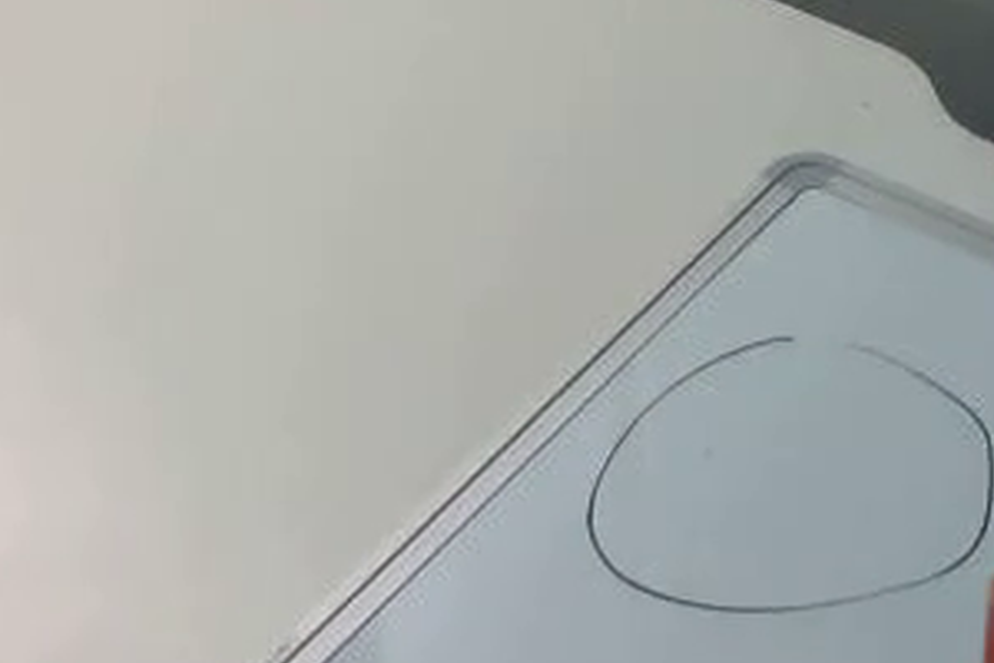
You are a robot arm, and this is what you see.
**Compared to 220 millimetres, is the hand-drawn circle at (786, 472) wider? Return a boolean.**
false

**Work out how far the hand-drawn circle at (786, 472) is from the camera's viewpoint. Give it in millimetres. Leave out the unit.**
674

